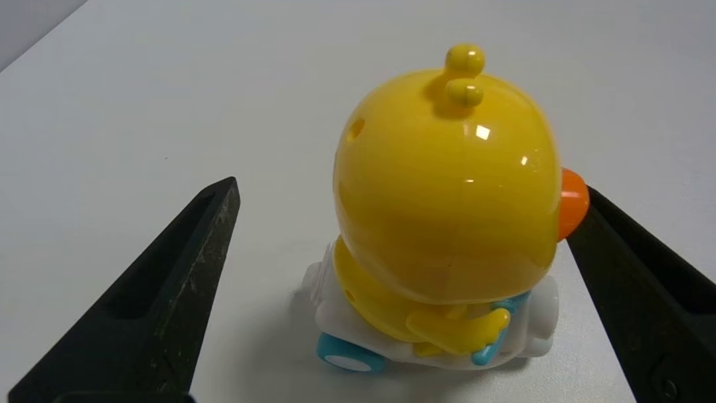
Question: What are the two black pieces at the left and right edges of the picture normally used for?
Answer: They are gripper fingers, used for grasping and holding objects.

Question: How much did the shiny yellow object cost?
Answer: Can't tell from the photo.

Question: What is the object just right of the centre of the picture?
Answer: It is a yellow toy duck riding on a small white and blue vehicle.

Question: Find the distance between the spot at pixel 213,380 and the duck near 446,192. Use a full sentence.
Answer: The spot at pixel 213,380 and the duck near 446,192 sit about 0.138 m from each other.

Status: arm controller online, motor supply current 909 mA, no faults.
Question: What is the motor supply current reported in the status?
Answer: 909 mA

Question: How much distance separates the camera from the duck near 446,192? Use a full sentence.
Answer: Relative to the camera, the duck near 446,192 sits at a depth of 0.083 m.

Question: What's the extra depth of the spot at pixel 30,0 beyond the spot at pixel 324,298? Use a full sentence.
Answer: The spot at pixel 30,0 sits deeper in the scene than the spot at pixel 324,298, by 0.140 m.

